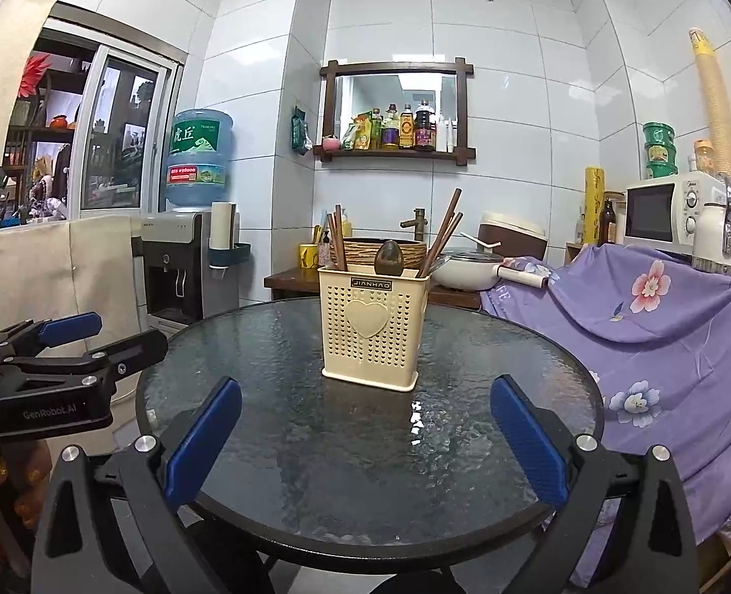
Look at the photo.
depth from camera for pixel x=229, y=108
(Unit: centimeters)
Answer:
That's 108.6 cm.
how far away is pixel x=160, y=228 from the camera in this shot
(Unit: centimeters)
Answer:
I'd estimate 94.9 cm.
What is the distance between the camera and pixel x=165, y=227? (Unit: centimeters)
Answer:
Roughly 94.1 cm from the viewpoint.
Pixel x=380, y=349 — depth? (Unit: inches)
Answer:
The camera is 15.8 in from pixel x=380, y=349.
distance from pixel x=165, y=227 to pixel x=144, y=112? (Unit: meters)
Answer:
Approximately 0.588 m.
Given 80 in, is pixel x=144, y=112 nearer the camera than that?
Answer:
Yes.
